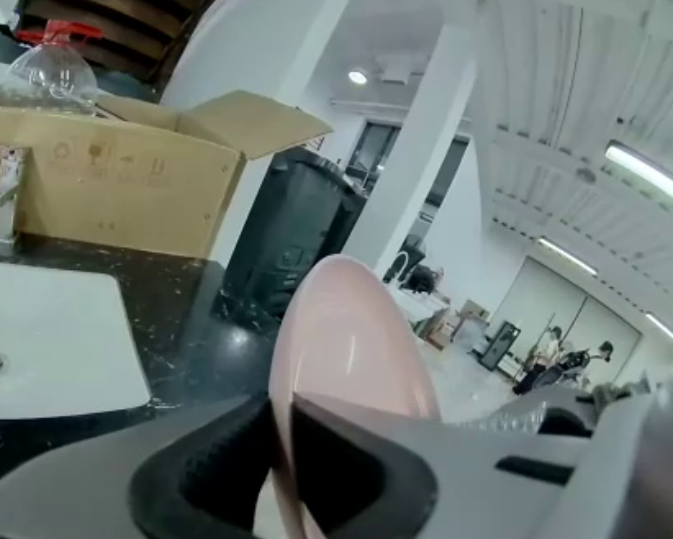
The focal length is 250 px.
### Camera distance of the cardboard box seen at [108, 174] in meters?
0.310 m.

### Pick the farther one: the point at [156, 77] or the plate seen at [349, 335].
The point at [156, 77].

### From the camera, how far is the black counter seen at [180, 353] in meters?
0.277 m.

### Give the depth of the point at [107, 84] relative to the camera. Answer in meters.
0.681 m.

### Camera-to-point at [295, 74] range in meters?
0.734 m.

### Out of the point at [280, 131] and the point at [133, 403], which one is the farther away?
The point at [280, 131].

